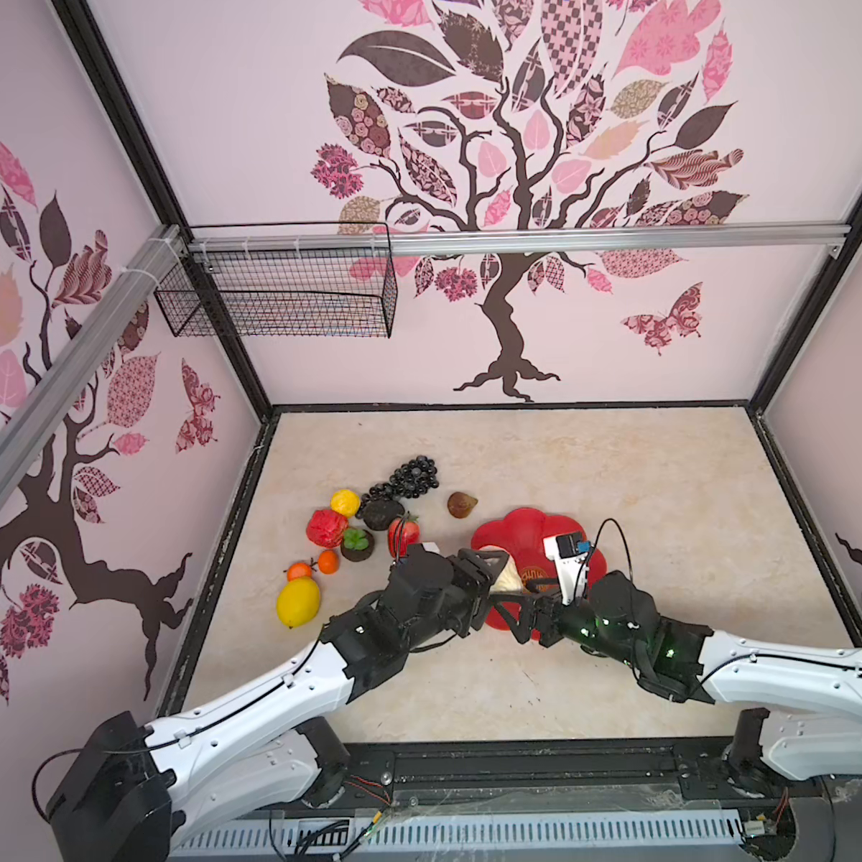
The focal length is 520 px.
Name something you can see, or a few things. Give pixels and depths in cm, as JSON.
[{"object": "dark grape bunch", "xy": [418, 477], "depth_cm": 105.8}, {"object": "brown green fig", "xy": [459, 504], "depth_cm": 101.6}, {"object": "black wire basket", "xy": [212, 294], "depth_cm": 100.2}, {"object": "yellow lemon", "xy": [298, 600], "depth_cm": 88.8}, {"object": "small yellow fruit", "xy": [345, 501], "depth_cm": 101.1}]
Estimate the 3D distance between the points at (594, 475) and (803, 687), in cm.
64.3
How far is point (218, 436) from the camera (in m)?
1.073
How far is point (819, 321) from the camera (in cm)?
106.4
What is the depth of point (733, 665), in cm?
55.2
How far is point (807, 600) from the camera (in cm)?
93.1
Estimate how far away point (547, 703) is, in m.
0.826
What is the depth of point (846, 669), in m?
0.482
